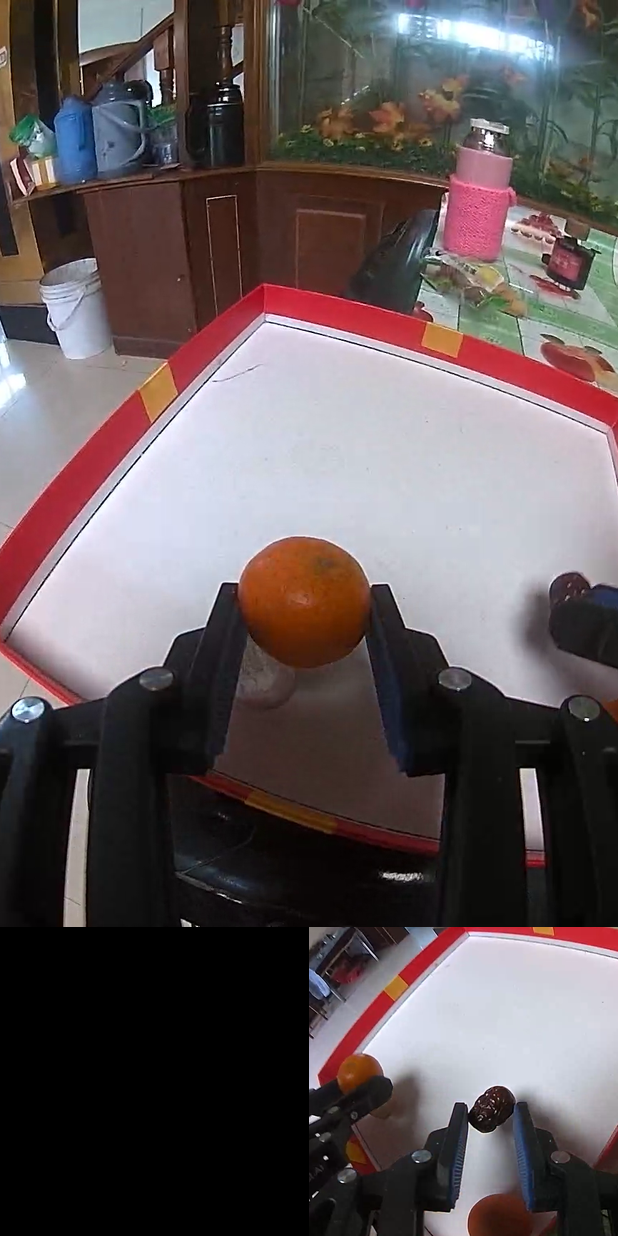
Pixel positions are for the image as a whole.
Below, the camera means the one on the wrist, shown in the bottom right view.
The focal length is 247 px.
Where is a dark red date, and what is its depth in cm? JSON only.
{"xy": [491, 1103], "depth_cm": 12.0}
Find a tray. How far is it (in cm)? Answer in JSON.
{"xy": [427, 957], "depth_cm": 27.4}
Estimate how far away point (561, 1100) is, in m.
0.139
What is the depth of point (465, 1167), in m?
0.140
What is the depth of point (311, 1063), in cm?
234.7
